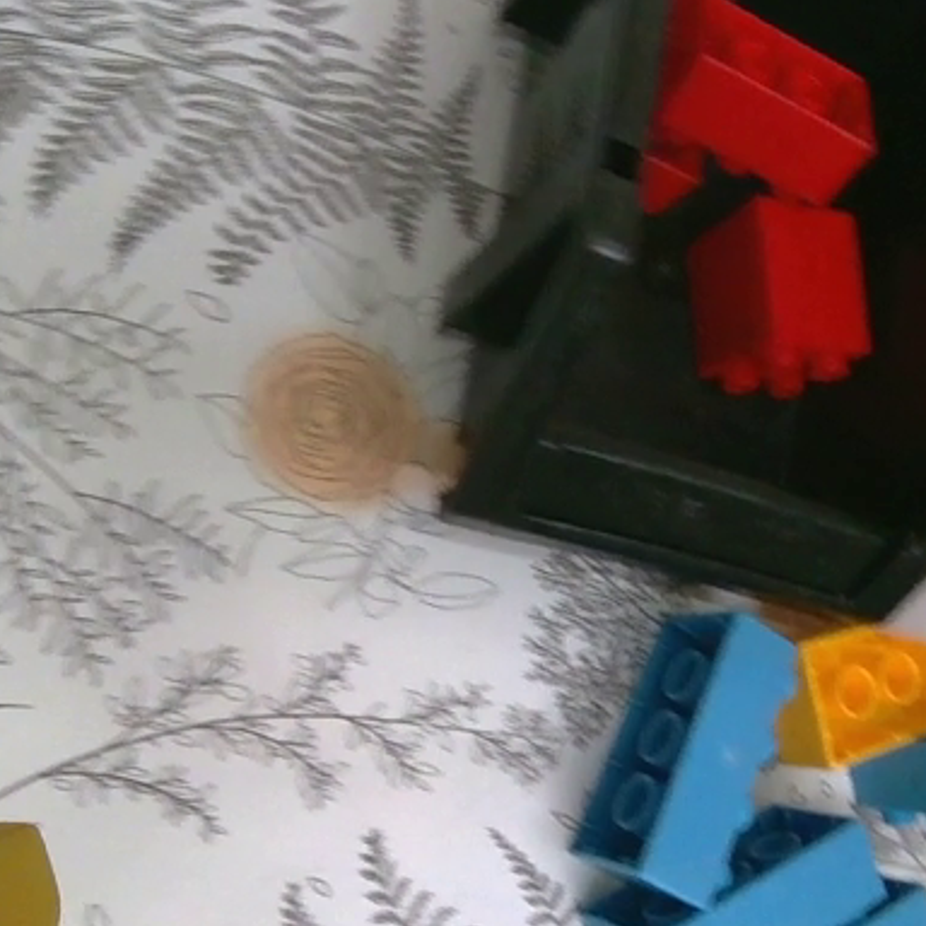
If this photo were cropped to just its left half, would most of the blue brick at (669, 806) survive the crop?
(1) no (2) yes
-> 1
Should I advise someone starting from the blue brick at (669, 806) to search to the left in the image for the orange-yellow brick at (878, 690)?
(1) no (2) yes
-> 1
